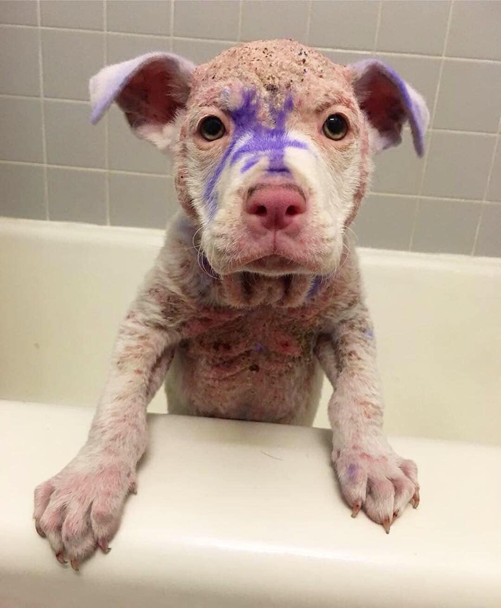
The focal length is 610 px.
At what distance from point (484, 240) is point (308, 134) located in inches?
36.7

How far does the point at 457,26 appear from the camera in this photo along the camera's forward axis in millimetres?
1282

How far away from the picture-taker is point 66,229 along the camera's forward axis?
56.1 inches

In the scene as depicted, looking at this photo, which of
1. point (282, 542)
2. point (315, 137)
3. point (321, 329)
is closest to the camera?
point (282, 542)

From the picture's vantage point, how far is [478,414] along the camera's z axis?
4.47 feet

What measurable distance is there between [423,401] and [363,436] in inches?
30.2

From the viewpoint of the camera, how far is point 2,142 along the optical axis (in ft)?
4.62

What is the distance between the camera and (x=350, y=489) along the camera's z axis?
607 millimetres

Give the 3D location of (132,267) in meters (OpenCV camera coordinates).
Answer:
(-0.27, -0.08, 1.40)

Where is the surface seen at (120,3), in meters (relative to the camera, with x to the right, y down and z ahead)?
(-0.28, -0.64, 1.29)

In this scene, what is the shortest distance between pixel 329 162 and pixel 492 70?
858mm

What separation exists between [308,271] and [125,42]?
957mm

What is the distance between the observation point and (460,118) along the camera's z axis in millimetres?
1350

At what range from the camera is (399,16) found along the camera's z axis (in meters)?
1.28

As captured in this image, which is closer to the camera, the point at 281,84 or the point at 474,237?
the point at 281,84

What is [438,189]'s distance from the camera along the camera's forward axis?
1.41 meters

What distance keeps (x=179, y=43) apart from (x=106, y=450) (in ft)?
3.25

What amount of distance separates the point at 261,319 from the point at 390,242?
741mm

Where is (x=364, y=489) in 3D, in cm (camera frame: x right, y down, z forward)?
(11, 18, 60)

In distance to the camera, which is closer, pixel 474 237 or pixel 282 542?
pixel 282 542

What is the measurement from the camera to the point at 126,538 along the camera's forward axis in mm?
550

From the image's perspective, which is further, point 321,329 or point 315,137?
point 321,329

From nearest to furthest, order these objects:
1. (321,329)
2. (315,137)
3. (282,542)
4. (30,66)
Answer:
(282,542), (315,137), (321,329), (30,66)
